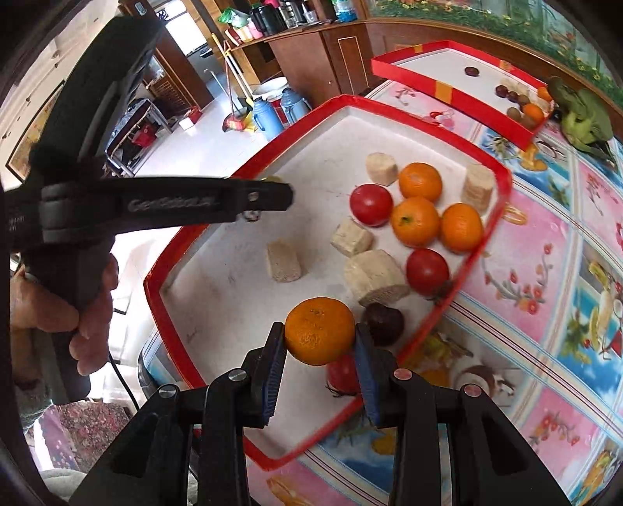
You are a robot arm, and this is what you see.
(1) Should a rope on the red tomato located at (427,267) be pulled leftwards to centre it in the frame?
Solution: yes
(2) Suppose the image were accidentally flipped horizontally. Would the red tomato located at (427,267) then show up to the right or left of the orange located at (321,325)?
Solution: left
